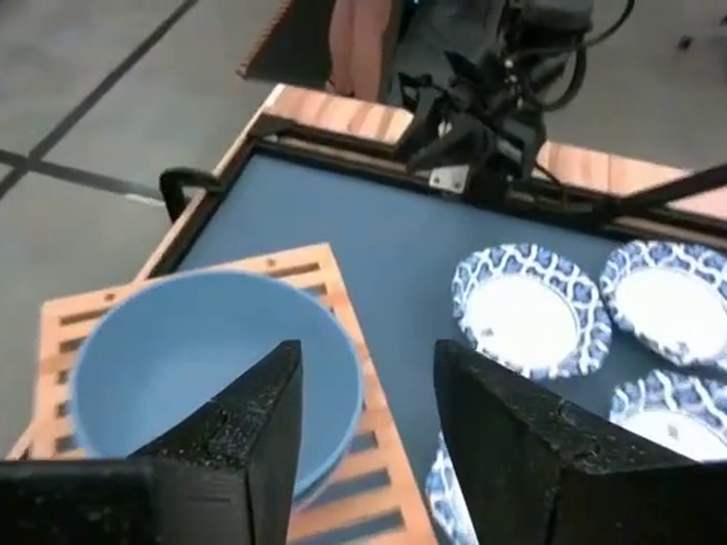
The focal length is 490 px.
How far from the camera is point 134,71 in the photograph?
2.244 metres

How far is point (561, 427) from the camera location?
0.068 metres

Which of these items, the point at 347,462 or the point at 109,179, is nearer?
the point at 347,462

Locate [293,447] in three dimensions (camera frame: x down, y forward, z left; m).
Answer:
(0.032, 0.088, 0.013)

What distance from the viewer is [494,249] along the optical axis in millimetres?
653

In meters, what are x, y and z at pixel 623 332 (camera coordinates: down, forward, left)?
(0.073, 0.620, -0.315)

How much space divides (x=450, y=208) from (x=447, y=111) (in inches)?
8.69

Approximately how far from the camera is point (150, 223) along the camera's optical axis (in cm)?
167.1

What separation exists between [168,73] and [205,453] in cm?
256.6

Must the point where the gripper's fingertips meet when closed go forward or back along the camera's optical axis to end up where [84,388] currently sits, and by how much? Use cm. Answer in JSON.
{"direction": "forward", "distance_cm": 14.0}

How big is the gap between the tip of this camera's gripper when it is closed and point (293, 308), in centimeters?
21.8

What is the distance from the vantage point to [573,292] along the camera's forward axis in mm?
623

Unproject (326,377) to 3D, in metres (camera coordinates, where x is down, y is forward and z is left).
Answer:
(0.065, 0.302, 0.024)

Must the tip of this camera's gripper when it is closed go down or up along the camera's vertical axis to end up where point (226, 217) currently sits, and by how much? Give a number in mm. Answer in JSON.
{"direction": "up", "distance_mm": 101}

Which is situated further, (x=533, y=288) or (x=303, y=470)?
(x=533, y=288)

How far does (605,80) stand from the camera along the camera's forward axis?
235.5 cm

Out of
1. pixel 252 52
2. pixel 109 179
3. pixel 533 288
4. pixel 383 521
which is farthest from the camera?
pixel 252 52

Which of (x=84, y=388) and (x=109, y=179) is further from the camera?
(x=109, y=179)

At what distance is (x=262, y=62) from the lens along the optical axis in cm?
227.5

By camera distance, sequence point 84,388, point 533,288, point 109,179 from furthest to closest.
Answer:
1. point 109,179
2. point 533,288
3. point 84,388

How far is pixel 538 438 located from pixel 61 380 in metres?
0.399

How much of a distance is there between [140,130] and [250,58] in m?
0.669

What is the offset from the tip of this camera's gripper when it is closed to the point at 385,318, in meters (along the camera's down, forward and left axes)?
(0.038, 0.512, -0.025)

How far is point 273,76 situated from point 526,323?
194.8 cm

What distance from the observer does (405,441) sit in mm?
528

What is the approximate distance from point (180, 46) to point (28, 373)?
1.819m

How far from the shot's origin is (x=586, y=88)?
2.293 metres
